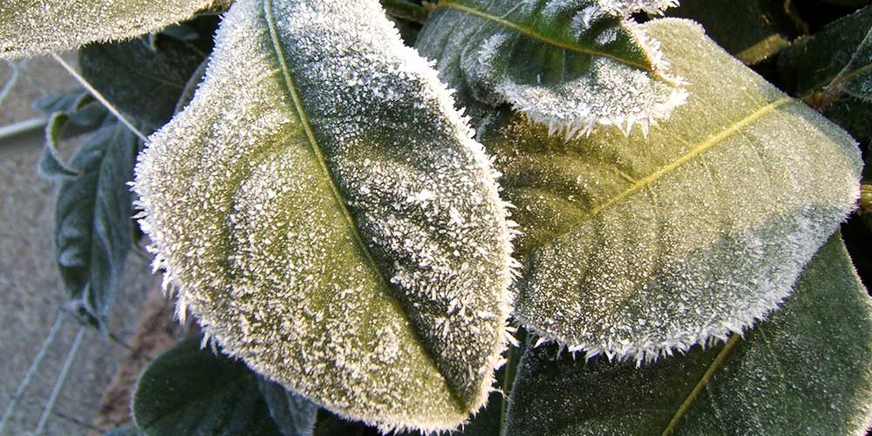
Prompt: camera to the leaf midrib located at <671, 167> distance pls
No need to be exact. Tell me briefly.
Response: I'd estimate 17cm.

